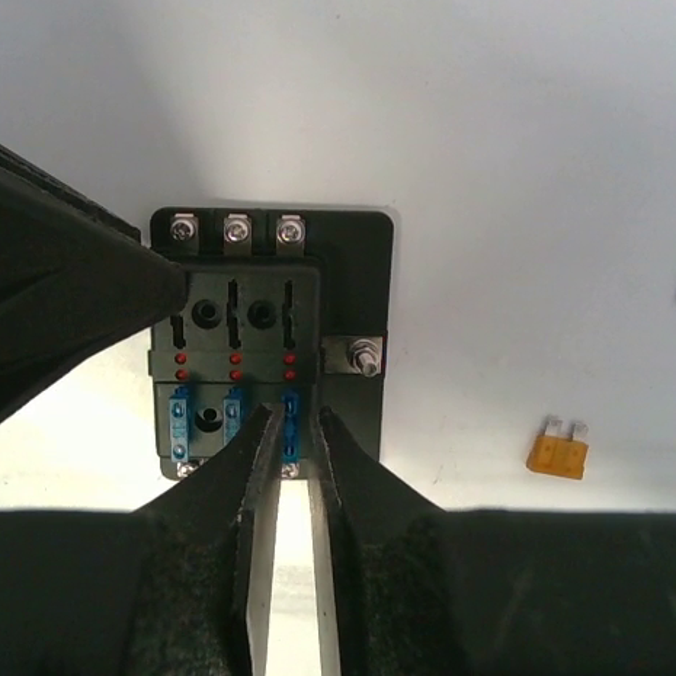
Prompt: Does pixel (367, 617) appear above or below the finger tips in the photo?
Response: below

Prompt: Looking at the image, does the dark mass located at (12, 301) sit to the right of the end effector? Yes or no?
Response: no

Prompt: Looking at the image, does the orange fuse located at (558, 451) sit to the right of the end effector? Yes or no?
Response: yes

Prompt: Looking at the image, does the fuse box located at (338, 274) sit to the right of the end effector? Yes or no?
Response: yes

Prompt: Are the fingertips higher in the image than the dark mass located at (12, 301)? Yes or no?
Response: no

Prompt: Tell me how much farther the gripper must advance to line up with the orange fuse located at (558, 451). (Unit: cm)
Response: 1.4 centimetres

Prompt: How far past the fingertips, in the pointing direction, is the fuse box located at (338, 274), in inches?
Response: 1.7 inches

